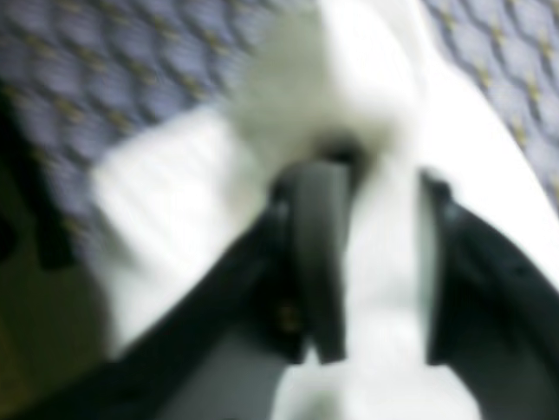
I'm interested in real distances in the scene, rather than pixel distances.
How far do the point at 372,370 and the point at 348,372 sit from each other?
0.010 metres

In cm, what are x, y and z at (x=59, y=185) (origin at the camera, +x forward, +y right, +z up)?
(24.5, -9.8, 1.1)

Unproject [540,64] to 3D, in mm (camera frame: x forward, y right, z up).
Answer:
(225, 133, 75)

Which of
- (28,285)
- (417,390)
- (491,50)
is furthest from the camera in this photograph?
(28,285)

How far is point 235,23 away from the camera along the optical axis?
0.252 meters

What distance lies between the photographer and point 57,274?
1.016 m

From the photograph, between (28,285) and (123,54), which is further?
(28,285)

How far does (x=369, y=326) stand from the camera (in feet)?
0.657

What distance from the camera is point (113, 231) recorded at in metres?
0.224

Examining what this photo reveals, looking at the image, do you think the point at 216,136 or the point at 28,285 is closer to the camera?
the point at 216,136

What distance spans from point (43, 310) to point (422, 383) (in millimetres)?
959

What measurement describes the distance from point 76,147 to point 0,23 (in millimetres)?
76

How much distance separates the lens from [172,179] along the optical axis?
0.223 metres

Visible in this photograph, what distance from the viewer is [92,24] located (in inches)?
10.29

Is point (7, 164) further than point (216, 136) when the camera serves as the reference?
Yes

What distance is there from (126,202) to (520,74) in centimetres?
19.7

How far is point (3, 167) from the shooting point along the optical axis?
3.487 feet

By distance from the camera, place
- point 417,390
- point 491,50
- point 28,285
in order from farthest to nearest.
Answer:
1. point 28,285
2. point 491,50
3. point 417,390

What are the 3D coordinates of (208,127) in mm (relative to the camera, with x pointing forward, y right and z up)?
(227, -30, 37)

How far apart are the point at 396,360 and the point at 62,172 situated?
0.176 meters

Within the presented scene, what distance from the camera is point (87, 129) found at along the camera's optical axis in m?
0.249

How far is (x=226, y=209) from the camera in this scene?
21.8cm

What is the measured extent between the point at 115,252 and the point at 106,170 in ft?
0.120
